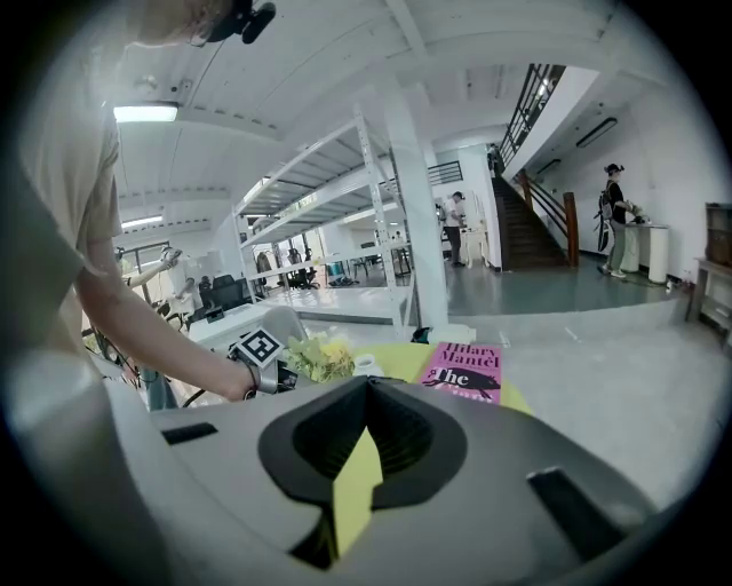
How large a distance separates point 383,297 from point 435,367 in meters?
1.10

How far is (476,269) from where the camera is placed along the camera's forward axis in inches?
125.99

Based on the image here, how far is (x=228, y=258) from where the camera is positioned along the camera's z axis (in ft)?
13.87

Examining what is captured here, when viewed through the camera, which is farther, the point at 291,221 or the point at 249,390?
the point at 291,221

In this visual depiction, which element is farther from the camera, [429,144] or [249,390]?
[429,144]

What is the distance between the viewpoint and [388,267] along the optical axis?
102.9 centimetres

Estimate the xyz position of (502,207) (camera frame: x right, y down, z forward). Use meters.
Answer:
(2.360, -1.413, 2.401)

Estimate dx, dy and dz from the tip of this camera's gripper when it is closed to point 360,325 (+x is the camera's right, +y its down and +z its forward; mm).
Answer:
(-77, 401, 1972)

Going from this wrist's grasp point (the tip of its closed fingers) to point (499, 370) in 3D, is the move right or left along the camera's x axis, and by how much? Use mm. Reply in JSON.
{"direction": "right", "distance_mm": 285}

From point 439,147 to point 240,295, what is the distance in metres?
8.84

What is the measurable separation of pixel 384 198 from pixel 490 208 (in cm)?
234.7

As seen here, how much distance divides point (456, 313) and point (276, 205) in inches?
97.84

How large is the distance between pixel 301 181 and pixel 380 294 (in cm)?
139.2

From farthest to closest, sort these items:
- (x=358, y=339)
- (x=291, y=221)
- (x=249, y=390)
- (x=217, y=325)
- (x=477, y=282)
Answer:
1. (x=477, y=282)
2. (x=358, y=339)
3. (x=291, y=221)
4. (x=217, y=325)
5. (x=249, y=390)

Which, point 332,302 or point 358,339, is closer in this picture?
point 332,302

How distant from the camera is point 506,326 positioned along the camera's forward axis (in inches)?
50.16

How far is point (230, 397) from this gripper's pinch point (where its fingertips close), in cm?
26.7

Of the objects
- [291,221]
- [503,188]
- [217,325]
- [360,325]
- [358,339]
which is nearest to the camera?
[217,325]

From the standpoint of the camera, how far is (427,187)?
1197 millimetres

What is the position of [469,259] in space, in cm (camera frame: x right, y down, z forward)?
(220.7, -63.4, 340.3)

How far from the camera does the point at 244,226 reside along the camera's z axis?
4.66 metres

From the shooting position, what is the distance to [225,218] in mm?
3409

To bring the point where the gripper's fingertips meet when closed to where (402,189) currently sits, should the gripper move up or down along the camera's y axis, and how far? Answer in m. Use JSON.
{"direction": "up", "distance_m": 0.852}

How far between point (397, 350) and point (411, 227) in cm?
109.0

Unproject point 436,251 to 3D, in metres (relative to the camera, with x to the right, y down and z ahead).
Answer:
(0.548, -0.298, 1.308)

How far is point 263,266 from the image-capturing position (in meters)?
5.28

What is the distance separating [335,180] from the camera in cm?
172.1
